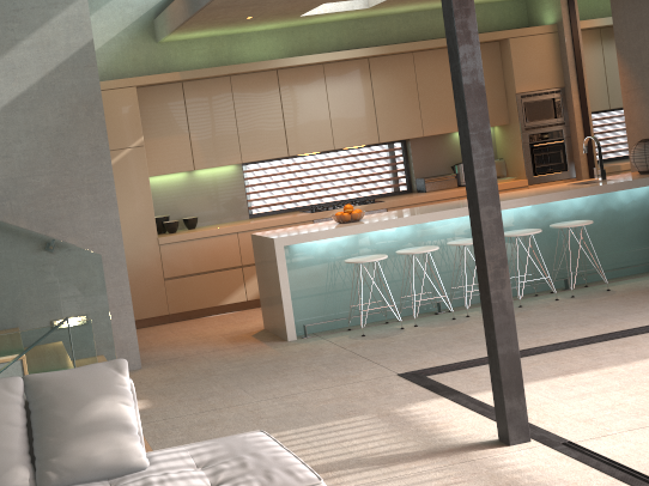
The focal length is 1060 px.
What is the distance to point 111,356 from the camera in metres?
7.38

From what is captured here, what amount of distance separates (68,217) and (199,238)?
2.56 metres

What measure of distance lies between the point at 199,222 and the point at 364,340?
133 inches

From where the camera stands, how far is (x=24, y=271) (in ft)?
23.5

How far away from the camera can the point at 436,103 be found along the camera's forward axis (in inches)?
469

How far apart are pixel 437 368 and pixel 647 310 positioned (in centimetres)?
208

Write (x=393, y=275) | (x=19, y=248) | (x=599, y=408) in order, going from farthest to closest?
(x=393, y=275), (x=19, y=248), (x=599, y=408)

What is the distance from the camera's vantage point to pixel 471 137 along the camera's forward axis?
548cm

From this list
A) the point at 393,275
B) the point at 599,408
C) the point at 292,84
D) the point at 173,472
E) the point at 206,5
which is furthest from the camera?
the point at 292,84

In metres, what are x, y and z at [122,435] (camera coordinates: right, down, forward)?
(-0.87, 0.83, 4.56)

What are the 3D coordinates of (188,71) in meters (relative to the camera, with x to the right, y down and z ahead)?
(-1.40, -1.78, 10.80)

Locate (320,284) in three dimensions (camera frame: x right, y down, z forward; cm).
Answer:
(-4, 36, 941)

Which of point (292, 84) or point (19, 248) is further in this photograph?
point (292, 84)

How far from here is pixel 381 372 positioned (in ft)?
25.0

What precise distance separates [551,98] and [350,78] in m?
2.31

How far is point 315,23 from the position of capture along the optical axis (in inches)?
462

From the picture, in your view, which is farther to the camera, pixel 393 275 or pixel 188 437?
pixel 393 275

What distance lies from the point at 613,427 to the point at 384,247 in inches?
157

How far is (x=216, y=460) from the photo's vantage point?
4650mm

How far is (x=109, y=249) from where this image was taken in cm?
864

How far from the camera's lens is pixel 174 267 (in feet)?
35.7

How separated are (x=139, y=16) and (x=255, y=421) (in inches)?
235

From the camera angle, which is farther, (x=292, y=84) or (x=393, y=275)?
(x=292, y=84)
